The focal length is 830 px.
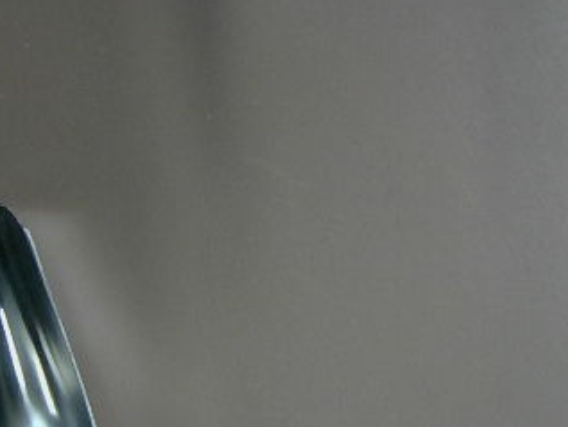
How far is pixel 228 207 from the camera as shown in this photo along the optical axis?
29.5cm

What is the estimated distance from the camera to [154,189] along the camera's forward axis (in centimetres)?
29.5

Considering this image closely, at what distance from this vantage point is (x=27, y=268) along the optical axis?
28.1 centimetres

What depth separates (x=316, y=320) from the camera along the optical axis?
0.298 meters

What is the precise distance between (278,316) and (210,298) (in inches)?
0.99

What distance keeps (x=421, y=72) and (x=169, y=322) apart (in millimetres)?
126

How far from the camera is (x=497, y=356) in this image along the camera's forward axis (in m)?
0.297

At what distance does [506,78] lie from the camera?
0.288 meters

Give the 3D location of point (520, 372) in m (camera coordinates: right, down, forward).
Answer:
(0.087, 0.058, 0.298)

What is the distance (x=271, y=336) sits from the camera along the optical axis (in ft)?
0.981

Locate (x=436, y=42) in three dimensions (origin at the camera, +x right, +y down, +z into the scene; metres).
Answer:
(0.053, -0.060, 0.288)

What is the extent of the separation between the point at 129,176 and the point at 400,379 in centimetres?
12.1

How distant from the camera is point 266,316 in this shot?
0.298 meters

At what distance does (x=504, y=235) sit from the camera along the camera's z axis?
29.3cm

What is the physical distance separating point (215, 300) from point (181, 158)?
2.03 inches

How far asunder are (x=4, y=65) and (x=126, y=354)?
0.109m

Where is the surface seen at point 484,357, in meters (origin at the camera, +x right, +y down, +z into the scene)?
(0.073, 0.053, 0.298)

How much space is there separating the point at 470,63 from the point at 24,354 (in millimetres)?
180
